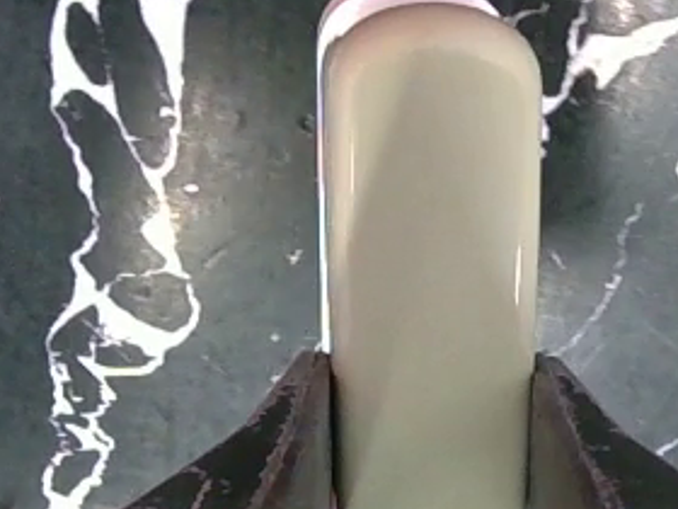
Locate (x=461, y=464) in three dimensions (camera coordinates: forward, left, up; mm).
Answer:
(132, -17, -29)

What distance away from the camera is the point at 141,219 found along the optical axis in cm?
18.6

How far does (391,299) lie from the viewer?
12.6cm

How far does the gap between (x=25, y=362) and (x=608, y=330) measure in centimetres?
11.8

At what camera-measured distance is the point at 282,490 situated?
3.70 inches

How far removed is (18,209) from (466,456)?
10.4cm

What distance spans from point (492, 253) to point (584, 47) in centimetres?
5.5

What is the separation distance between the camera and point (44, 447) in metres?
0.210

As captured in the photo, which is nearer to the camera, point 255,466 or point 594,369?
point 255,466

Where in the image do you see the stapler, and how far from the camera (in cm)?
[429,372], 12.9 cm

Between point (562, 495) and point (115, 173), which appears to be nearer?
point (562, 495)

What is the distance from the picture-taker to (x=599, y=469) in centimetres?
9.4

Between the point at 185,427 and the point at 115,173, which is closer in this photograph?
the point at 115,173

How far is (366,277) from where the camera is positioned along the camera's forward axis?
12.6 cm

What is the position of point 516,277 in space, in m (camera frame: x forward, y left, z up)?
(0.125, -0.024, -0.003)

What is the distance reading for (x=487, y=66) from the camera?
0.386 feet

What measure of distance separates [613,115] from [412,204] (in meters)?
0.060

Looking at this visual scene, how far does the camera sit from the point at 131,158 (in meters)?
0.181
